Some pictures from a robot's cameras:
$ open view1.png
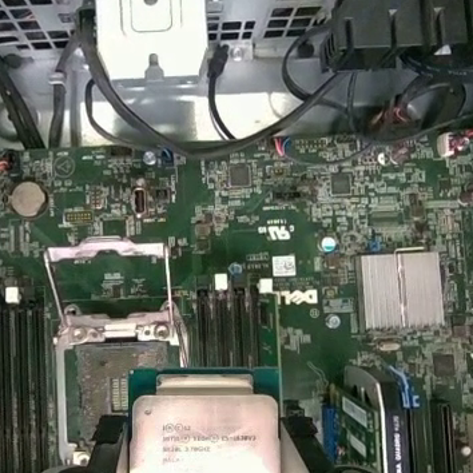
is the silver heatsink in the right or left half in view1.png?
right
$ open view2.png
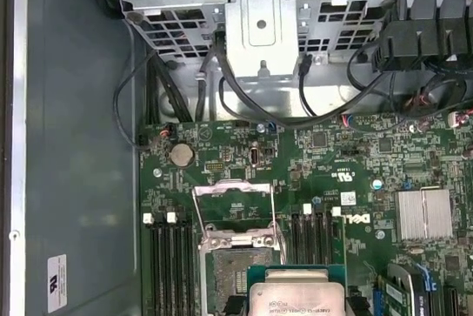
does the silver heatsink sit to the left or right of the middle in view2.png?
right
